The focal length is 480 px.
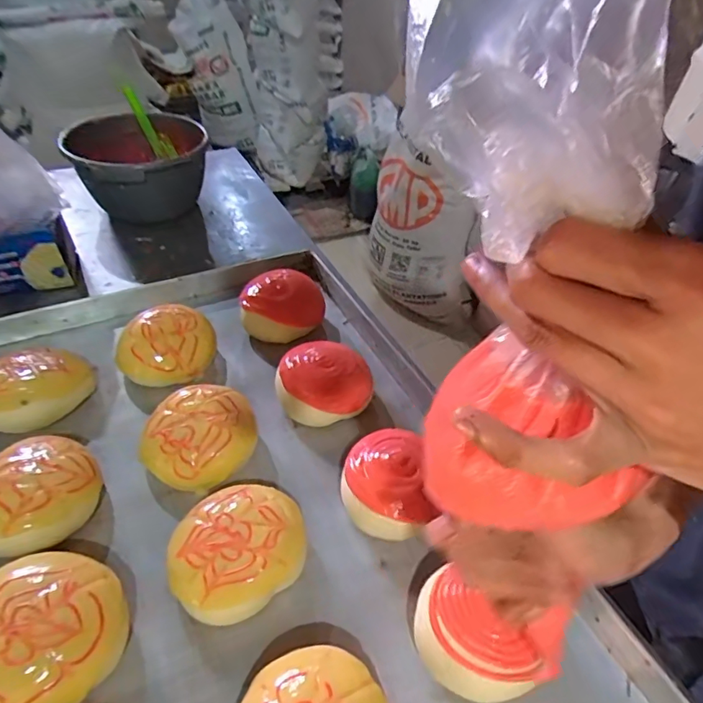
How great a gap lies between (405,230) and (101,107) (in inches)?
35.69

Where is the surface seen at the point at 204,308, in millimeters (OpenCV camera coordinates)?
(-175, -51, 571)

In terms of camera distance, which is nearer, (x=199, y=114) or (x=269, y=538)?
(x=269, y=538)

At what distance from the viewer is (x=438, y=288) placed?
5.760 ft

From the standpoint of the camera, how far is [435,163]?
4.730 ft

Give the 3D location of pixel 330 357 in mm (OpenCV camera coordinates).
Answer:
(-21, 6, 470)

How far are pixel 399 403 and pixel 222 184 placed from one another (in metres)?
0.517

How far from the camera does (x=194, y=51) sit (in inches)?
70.25

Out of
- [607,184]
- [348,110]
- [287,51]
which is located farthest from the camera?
[348,110]

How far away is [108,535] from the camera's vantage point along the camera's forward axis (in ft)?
1.247

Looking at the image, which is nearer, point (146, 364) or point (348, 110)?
point (146, 364)

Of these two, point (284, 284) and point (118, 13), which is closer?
point (284, 284)

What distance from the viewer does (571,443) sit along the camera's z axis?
5.90 inches

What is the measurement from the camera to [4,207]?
0.502m

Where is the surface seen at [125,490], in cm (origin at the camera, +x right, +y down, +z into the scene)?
(-19.3, 11.9, 41.0)

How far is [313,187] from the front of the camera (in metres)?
2.229

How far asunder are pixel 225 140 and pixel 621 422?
7.259ft

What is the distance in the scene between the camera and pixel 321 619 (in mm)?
355

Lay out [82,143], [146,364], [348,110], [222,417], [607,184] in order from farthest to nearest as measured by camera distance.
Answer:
1. [348,110]
2. [82,143]
3. [146,364]
4. [222,417]
5. [607,184]

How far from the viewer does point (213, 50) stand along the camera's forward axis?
1.840 m

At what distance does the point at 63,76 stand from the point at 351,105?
1593 mm

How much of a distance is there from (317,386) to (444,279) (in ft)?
4.508

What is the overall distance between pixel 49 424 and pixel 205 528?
201 millimetres
